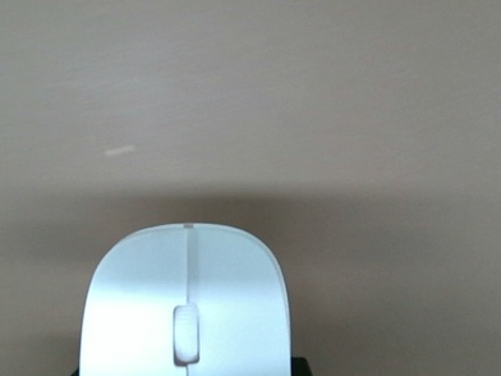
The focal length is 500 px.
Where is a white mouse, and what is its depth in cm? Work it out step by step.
Pixel: (187, 329)
Opposite edges: (81, 359), (289, 359)
Span in the image = 289 - 81 = 208 px
Actual span: about 5.7 cm
Distance = focal length * actual span / span in the image = 500 * 5.7 / 208 = 13.7 cm
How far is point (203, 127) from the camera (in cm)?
20.8
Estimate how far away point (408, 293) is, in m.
0.22
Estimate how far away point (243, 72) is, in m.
0.21
